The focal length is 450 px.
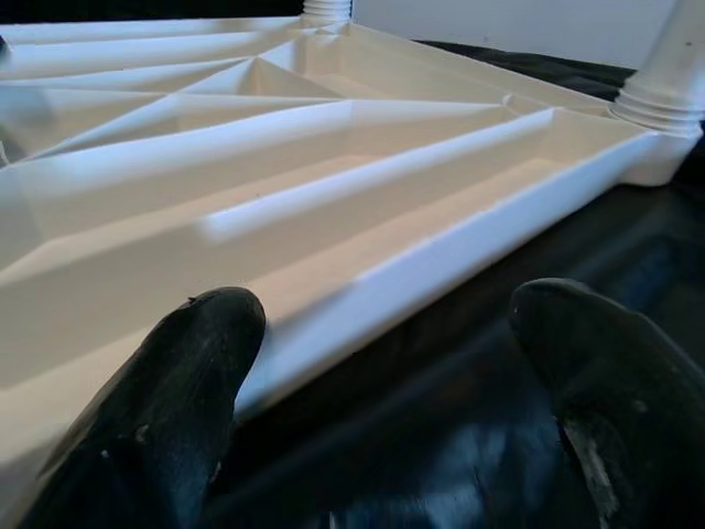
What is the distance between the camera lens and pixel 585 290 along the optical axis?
0.08m

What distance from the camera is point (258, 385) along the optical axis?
0.373 feet

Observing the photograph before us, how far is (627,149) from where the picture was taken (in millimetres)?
220

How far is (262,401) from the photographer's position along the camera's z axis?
119 mm

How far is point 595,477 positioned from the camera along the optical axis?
70 mm

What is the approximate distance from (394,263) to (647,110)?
20.3 cm

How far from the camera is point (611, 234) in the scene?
0.22 m

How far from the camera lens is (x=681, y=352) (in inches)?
2.57

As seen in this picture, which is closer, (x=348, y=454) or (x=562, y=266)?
(x=348, y=454)

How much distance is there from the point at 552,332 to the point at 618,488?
0.091 feet

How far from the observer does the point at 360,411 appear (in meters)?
0.12

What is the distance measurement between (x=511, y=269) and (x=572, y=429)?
0.379ft

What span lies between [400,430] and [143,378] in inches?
3.05

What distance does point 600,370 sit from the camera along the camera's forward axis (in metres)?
0.07

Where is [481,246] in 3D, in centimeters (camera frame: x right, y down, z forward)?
(4.6, -0.5, 16.0)

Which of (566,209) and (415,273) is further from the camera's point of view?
(566,209)

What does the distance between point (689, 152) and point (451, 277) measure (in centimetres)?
18.3

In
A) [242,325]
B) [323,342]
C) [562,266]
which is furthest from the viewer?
[562,266]

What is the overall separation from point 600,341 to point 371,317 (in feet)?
0.24

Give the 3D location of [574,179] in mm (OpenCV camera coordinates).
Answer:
(94, -34, 188)

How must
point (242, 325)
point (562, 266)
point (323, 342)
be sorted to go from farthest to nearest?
point (562, 266)
point (323, 342)
point (242, 325)

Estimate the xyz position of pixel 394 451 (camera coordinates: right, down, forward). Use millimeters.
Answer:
(11, 50, 116)

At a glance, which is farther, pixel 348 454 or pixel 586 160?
pixel 586 160
